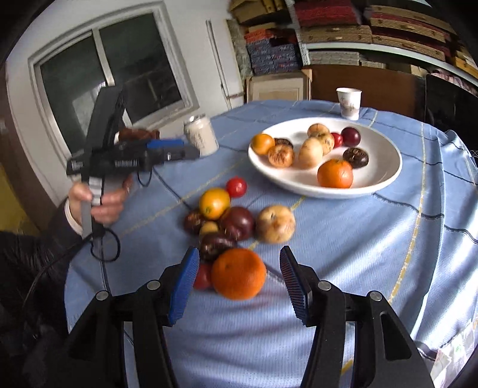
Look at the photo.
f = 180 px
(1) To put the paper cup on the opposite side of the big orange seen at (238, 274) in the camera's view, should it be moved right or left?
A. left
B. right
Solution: A. left
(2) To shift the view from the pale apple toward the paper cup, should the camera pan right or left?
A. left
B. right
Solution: B. right
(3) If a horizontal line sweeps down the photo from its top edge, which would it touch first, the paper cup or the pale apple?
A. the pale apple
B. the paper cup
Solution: B. the paper cup
